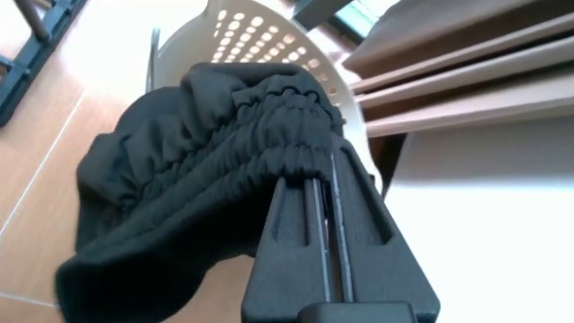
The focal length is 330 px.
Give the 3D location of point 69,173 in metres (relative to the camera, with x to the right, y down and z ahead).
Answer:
(-0.438, 0.023, 0.662)

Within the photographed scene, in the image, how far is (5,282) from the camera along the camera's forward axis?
60.9 cm

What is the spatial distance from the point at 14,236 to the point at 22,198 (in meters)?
0.072

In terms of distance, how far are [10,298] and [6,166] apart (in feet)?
0.801

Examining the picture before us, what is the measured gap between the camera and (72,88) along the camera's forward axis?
0.671 meters

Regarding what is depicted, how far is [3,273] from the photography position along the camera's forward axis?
0.608 meters

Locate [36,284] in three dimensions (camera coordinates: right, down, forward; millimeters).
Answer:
(-476, 234, 629)

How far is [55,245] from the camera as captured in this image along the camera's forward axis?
2.115ft

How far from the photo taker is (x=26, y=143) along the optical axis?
634 mm

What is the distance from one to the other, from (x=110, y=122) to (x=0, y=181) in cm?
21.4

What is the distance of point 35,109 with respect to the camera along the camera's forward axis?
2.103 ft

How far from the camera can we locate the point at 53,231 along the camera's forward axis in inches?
25.47

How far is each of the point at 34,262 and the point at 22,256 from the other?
23mm

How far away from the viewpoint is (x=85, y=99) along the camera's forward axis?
2.222 feet

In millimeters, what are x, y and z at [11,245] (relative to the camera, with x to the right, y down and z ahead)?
(-512, 157, 614)

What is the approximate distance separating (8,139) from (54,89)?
124 millimetres

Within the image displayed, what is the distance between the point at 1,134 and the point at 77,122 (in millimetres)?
123

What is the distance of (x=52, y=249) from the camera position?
2.105 feet
